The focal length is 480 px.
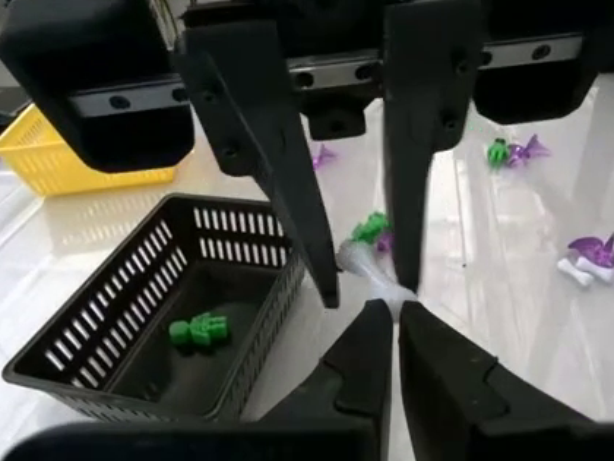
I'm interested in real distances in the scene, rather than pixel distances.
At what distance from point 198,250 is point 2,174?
29.5 centimetres

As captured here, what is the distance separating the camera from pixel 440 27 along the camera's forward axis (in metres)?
0.13

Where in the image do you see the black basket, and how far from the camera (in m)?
(158,316), 0.317 m

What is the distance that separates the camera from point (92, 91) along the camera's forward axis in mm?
154

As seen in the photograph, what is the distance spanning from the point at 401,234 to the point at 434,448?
55mm

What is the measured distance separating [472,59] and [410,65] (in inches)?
0.78

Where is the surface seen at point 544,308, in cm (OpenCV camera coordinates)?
(14.8, 4.8, 28.1)

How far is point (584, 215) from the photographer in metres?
0.34

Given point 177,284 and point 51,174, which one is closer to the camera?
point 177,284

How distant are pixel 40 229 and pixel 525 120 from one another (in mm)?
404

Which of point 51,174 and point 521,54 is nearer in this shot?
point 521,54

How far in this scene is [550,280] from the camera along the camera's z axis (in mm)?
299

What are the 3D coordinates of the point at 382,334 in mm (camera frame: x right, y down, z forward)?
(14, 19, 85)

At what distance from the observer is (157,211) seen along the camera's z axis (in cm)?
32.4

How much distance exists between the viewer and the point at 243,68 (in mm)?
129

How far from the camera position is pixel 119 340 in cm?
29.1

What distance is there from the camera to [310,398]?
6.3cm

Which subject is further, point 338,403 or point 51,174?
point 51,174
